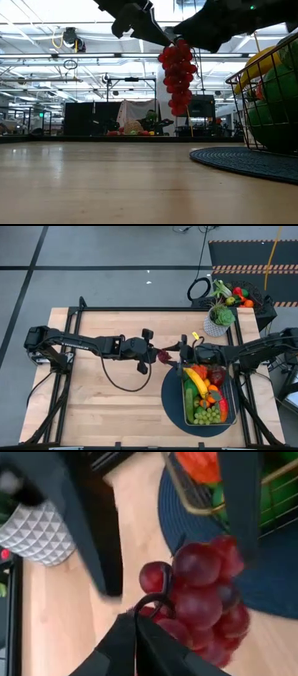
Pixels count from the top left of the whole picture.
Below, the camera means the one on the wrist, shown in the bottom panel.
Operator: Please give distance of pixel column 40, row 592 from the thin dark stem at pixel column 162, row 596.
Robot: 41.2 cm
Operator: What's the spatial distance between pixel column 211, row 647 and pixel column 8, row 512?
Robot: 35.7 cm
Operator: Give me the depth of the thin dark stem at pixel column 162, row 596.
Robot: 11.6 cm
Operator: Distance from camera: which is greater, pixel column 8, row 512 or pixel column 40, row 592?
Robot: pixel column 40, row 592
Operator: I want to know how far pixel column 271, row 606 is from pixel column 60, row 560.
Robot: 32.9 cm
